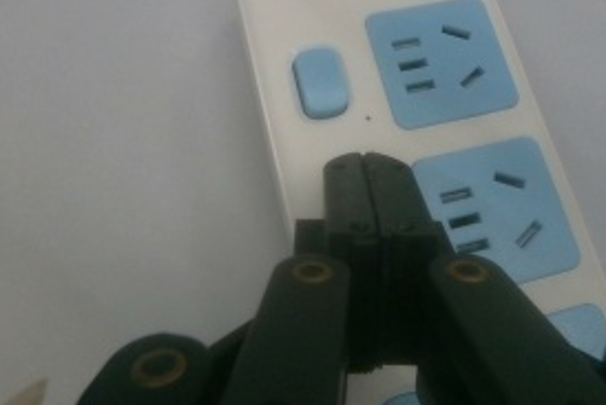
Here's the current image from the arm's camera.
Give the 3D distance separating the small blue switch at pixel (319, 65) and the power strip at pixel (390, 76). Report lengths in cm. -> Roughly 2 centimeters.
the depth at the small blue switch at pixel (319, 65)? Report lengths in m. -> 0.12 meters, roughly.
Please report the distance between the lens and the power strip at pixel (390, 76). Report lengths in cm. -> Roughly 12 centimeters.
